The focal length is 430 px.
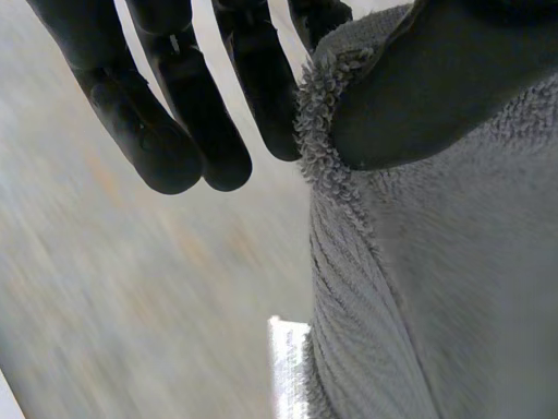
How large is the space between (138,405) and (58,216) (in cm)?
26.0

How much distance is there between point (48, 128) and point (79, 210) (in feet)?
0.424

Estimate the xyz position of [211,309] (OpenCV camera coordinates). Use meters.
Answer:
(-0.082, 0.123, 0.535)

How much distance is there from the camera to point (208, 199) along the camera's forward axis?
0.566m

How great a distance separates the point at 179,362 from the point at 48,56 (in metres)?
0.471

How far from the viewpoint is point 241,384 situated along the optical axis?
51.4 cm

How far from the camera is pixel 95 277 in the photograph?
0.550 m

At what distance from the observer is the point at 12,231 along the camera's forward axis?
1.861ft

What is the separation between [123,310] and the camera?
1.774 feet

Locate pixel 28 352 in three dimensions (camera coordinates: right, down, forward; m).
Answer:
(-0.305, 0.175, 0.536)

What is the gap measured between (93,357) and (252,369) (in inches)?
7.66

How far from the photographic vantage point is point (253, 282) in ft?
1.771

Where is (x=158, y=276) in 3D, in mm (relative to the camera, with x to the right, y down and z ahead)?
(-151, 84, 547)

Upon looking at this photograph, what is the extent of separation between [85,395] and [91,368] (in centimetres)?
3.1

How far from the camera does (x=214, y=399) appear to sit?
51.3 centimetres

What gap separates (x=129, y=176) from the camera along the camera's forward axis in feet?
1.890

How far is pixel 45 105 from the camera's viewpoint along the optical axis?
60.4cm

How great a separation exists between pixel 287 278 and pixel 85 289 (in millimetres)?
254
